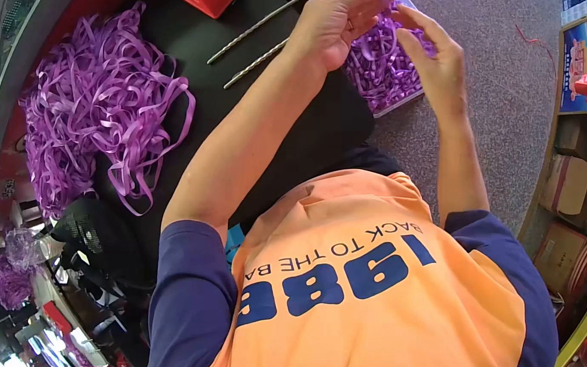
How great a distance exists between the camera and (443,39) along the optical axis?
217mm

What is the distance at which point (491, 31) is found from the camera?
877 millimetres

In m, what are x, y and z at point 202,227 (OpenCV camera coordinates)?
(-0.097, 0.048, 0.267)

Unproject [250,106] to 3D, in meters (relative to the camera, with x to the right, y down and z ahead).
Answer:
(-0.042, -0.074, 0.245)

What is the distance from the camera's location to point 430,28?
0.221 meters

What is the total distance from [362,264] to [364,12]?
10.93 inches

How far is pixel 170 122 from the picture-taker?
1.332 ft

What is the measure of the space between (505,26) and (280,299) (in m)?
1.589

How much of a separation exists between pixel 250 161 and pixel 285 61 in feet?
0.348

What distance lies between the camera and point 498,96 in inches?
36.68

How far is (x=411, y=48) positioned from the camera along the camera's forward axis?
233 millimetres

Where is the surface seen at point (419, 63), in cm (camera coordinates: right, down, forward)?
(13.5, -12.8, 23.8)

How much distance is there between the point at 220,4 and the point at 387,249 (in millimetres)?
380

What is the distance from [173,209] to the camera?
0.273 metres

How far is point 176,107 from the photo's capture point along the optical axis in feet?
1.308

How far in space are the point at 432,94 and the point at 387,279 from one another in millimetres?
201

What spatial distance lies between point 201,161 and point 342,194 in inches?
9.06

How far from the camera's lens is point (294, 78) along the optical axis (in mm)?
234
